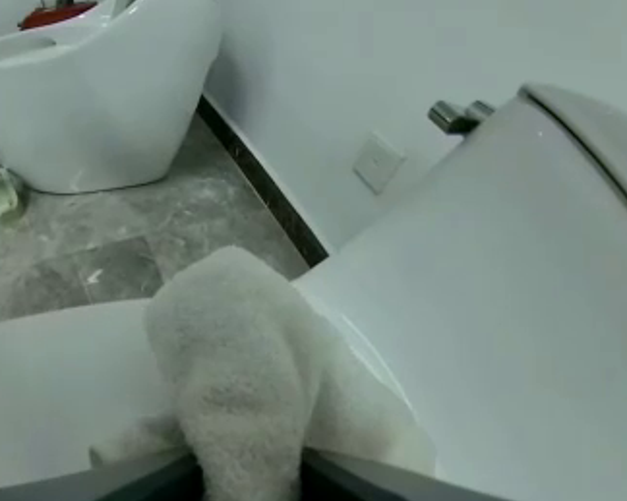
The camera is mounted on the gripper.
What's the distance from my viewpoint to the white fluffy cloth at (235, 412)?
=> around 7.9 centimetres
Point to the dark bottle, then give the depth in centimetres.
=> The camera can't see the dark bottle from here.
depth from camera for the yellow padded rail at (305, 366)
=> I can't answer that: there isn't a yellow padded rail in the photo.
